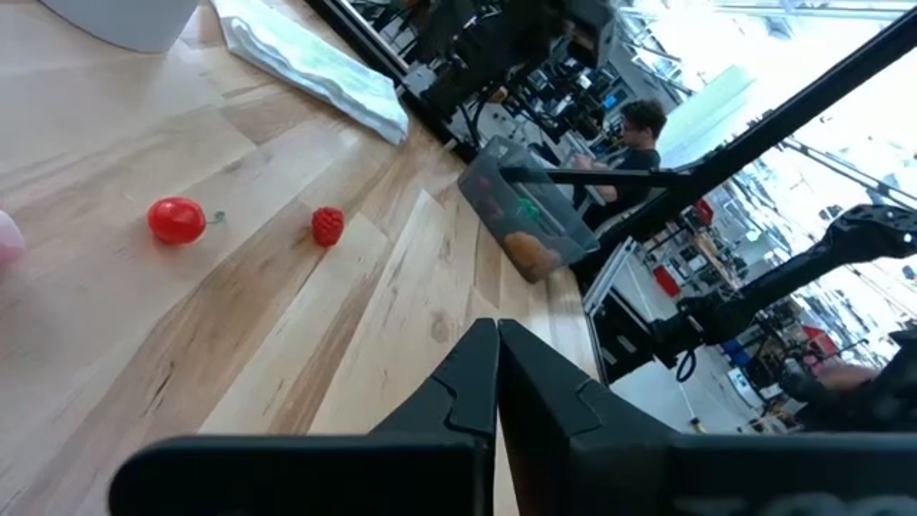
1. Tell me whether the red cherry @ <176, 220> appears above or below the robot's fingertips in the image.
above
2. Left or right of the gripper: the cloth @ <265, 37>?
left
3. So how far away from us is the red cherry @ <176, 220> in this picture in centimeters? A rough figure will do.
23 cm
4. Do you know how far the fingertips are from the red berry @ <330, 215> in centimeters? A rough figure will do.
25 cm
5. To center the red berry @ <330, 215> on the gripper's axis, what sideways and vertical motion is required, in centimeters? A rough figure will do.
left 11 cm, down 3 cm
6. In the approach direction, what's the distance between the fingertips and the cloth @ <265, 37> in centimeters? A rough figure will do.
38 cm
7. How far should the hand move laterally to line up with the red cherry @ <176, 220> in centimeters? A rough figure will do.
left 15 cm
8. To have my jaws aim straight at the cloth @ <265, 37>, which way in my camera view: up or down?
up
